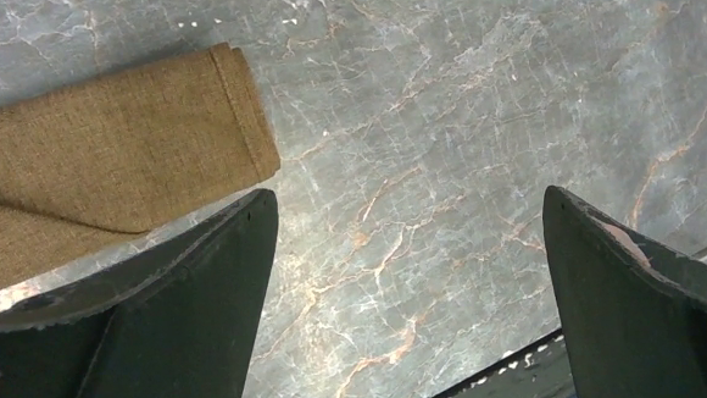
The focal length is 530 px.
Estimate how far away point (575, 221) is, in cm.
11.8
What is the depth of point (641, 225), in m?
0.52
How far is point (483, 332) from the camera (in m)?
0.42
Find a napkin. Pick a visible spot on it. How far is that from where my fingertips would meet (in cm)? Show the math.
Where the fingertips would meet: at (407, 198), depth ≈ 14.9 cm
Napkin: at (73, 155), depth ≈ 25.9 cm
Forward = object depth − fingertip depth = 25.9 − 14.9 = 11.0 cm
Right of the fingertips ≈ -16.7 cm
Down from the fingertips ≈ -0.7 cm
Straight-line distance = √(forward² + right² + down²) = √(11.0² + (-16.7)² + (-0.7)²) = 20.0 cm
